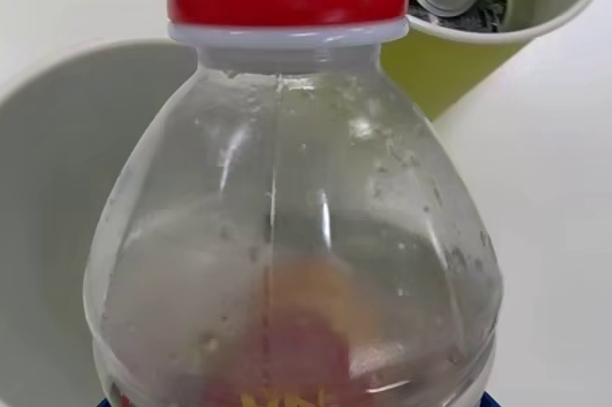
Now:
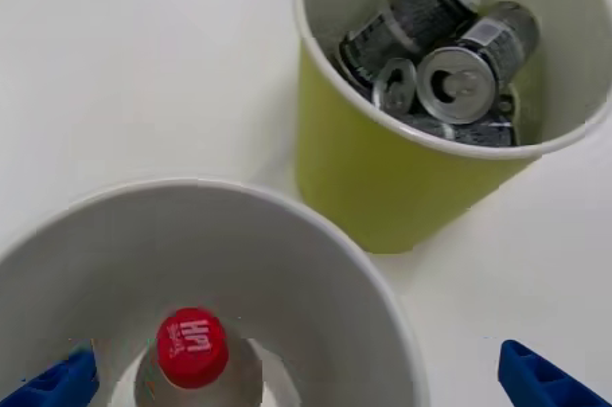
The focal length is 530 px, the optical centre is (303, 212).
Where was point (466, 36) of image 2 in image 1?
out of view
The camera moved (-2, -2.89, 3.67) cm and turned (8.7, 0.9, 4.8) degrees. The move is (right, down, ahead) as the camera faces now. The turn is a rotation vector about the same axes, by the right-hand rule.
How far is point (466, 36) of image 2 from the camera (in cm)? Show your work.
In image 1: out of view, so can't triangulate
Depth ≈ 35.1 cm
